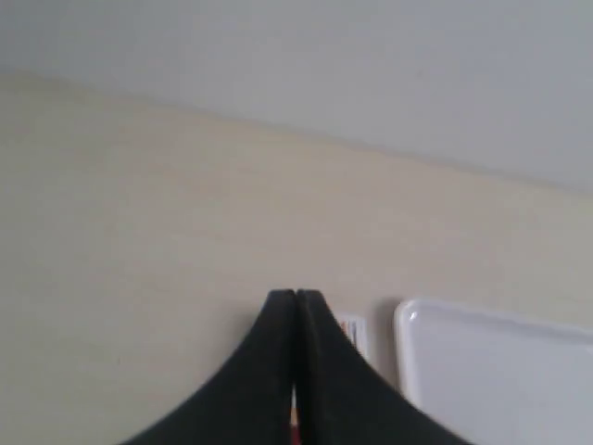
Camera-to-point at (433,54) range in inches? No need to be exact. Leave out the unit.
21

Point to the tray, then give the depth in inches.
(482,372), 16in

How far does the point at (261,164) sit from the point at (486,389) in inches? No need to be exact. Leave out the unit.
13

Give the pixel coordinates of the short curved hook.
Not in the image.

